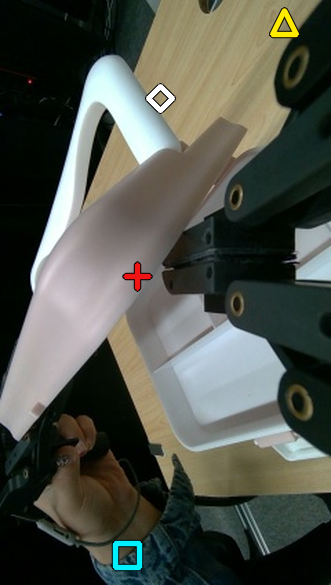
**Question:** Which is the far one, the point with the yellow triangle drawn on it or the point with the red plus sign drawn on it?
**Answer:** point with the yellow triangle drawn on it

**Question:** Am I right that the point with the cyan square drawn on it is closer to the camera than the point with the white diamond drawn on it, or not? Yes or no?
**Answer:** Yes.

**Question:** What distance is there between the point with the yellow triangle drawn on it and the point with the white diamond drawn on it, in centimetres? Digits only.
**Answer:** 18.6

